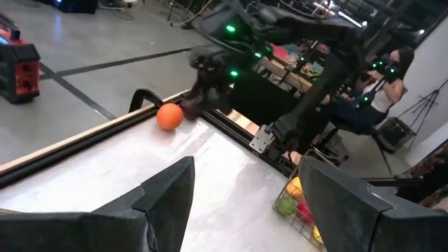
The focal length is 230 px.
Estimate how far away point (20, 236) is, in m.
0.036
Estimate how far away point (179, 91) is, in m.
2.573
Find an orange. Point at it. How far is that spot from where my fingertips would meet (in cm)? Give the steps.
Where the fingertips would meet: at (247, 167), depth: about 11.0 cm
Orange: at (170, 115), depth: about 63.4 cm
Ahead = object depth - fingertip depth = 63.4 - 11.0 = 52.4 cm
Right of the fingertips: about -16.6 cm
Down from the fingertips: about -5.4 cm
Straight-line distance = sqrt(ahead^2 + right^2 + down^2) = sqrt(52.4^2 + (-16.6)^2 + (-5.4)^2) = 55.2 cm
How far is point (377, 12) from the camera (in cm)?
358.4
